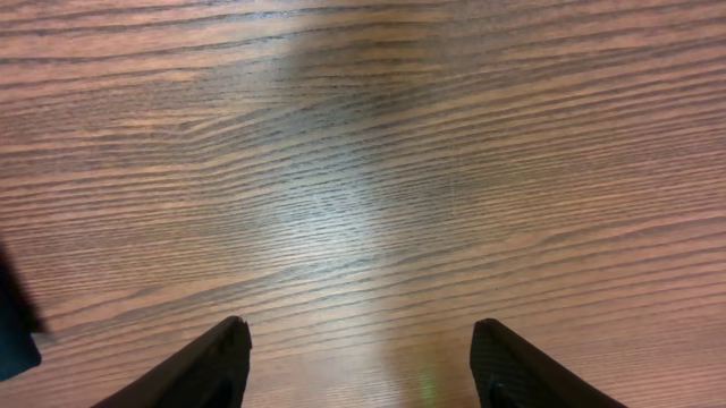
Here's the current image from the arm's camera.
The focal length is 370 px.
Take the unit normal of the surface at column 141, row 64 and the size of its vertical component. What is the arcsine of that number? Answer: approx. 90 deg
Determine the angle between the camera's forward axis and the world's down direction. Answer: approx. 33 deg
